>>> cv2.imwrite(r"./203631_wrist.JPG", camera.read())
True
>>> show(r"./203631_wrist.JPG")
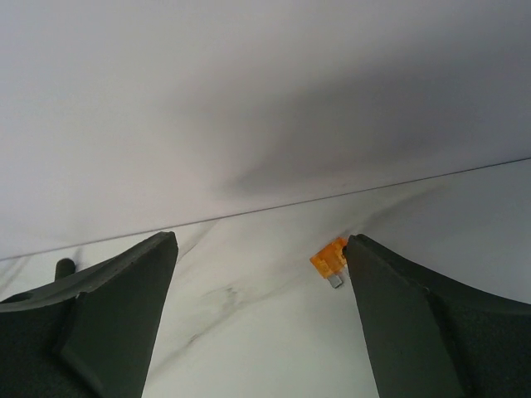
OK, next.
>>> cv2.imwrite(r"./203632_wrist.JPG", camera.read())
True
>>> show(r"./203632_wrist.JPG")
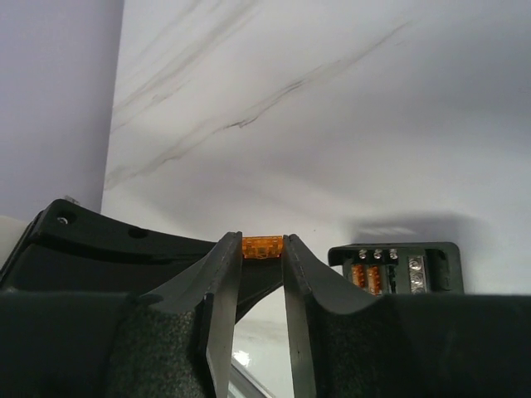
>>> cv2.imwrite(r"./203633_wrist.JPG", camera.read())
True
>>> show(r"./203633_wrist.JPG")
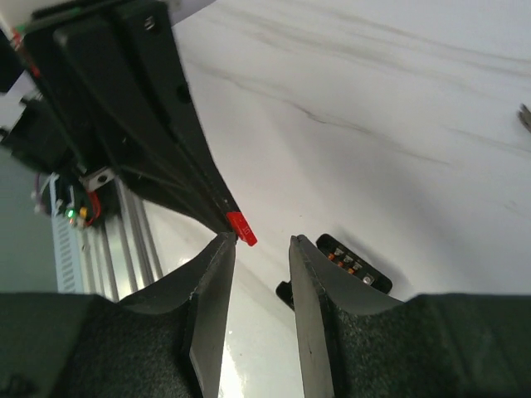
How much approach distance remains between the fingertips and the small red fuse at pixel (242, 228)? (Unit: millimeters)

19 millimeters.

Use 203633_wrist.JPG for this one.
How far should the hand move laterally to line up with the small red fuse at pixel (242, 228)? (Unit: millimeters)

8 millimeters to the left.

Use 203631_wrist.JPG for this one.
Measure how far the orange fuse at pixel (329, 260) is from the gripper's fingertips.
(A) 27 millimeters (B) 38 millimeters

B

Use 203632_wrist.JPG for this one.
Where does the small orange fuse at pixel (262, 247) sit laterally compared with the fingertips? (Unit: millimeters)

3 millimeters to the right.

